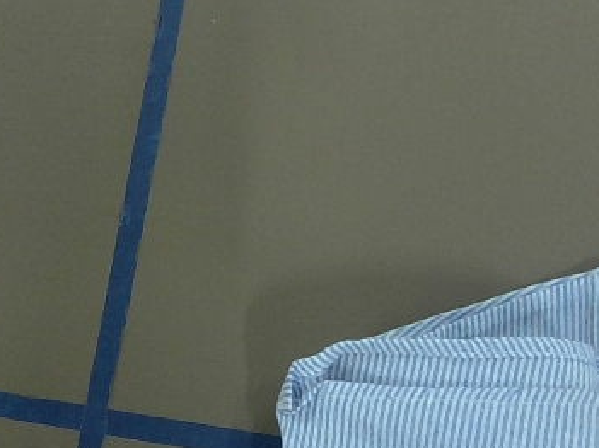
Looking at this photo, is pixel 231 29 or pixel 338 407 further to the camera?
pixel 231 29

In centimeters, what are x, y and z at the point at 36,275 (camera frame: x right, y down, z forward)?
(-10.5, 2.0, 31.3)

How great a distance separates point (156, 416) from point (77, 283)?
0.06m

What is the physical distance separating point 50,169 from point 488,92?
0.18 metres

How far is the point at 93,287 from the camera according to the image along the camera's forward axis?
0.31 m

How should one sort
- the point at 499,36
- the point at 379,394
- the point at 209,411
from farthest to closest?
the point at 499,36 > the point at 209,411 > the point at 379,394

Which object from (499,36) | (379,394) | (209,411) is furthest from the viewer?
(499,36)

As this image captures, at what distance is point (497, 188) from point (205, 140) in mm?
118

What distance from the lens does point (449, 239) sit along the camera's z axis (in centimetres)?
31.4

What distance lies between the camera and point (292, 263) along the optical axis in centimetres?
31.3

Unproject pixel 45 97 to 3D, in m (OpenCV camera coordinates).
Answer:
(-0.105, -0.052, 0.325)

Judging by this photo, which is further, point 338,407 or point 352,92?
point 352,92

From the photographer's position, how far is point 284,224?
31.5 centimetres

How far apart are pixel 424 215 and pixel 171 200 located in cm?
10.1

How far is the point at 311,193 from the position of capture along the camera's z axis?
0.32m

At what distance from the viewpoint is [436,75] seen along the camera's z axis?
324 mm

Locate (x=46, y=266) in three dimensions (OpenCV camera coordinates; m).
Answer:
(-0.101, 0.017, 0.314)

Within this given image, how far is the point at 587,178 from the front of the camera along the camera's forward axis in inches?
12.49

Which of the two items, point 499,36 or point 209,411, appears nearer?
point 209,411

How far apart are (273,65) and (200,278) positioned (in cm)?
9.2

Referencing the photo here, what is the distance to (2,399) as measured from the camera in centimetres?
30.7

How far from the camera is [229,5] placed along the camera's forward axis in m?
0.33

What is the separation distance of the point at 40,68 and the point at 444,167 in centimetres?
17.1
